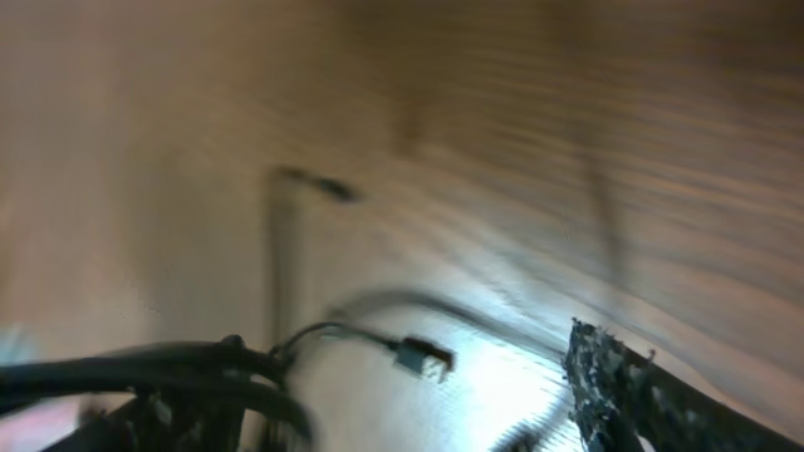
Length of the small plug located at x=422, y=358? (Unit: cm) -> Somewhere around 3.5 cm.
